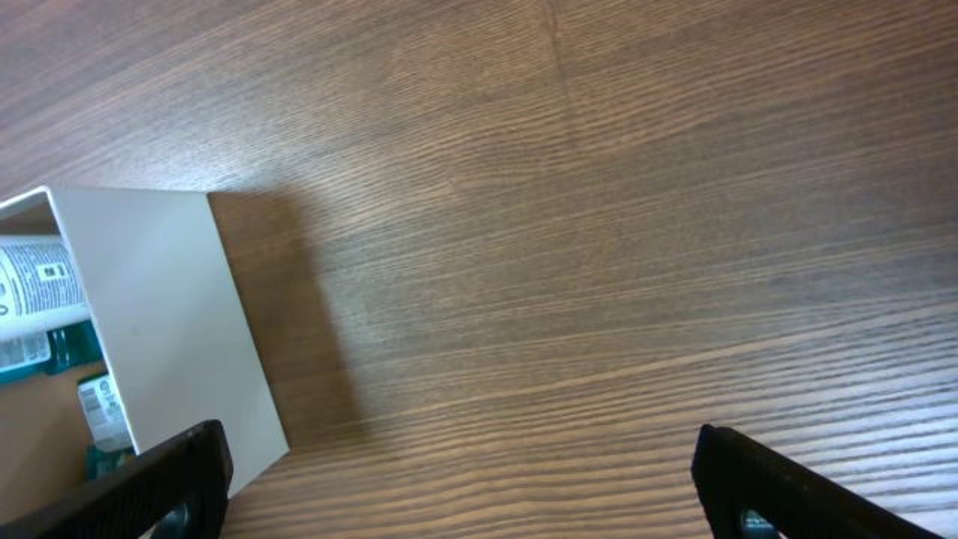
Side of the white-green tube at (41, 291) with respect to the end effector: left or right? Answer: left
Report the distance the white-green tube at (41, 291) lies ahead of the fingertips along the gripper's heading. I need it in cm. Just the number. Answer: 14.8
